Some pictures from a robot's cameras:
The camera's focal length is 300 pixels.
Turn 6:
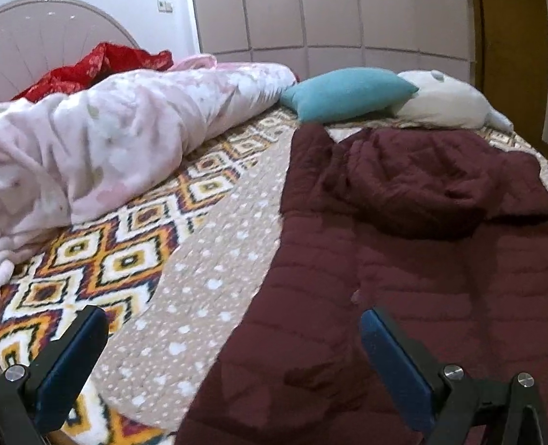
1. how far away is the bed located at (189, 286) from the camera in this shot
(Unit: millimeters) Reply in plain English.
Estimated at 334 mm.
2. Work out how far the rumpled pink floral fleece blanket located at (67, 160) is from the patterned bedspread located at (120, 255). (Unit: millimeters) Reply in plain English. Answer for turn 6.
Best guess: 210 mm.
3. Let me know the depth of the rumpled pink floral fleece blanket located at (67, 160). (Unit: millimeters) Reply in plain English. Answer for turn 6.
The depth is 422 mm.
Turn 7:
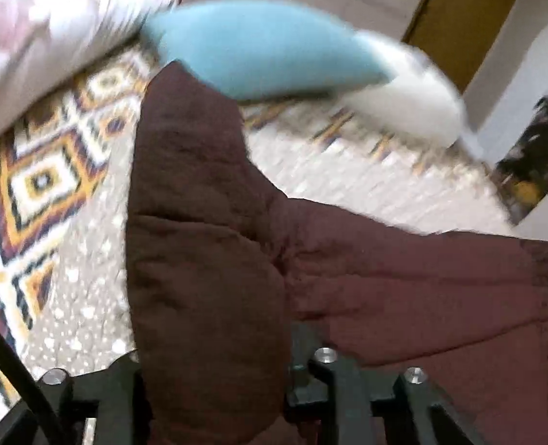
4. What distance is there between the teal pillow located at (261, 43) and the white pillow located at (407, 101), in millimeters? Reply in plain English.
Around 330 mm.
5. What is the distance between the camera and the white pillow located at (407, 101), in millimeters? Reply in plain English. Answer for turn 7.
About 544 mm from the camera.
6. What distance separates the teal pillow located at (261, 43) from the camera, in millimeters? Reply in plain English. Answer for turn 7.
Looks like 399 mm.
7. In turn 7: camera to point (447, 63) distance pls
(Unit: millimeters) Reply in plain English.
2146 mm from the camera.
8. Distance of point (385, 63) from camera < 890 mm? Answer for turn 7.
yes
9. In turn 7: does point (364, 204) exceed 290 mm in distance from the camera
yes
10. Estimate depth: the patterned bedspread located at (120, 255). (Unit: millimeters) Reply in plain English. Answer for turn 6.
I'd say 397 mm.
